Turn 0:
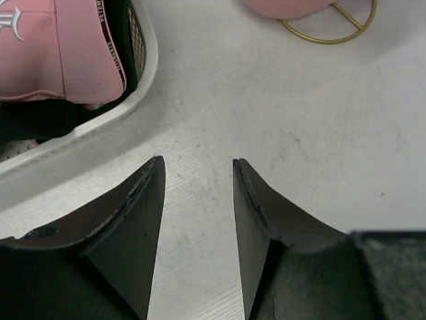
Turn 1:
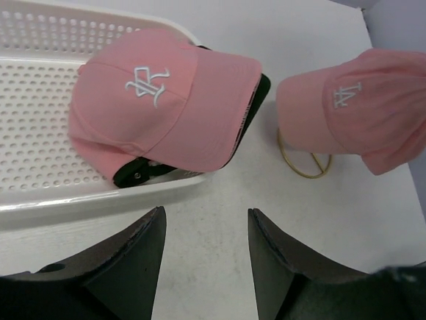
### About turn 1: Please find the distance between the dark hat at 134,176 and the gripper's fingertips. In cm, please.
27.1

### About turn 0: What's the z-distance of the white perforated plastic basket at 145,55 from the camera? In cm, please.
34.4

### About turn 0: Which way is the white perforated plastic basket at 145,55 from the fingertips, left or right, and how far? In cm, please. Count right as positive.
-6.1

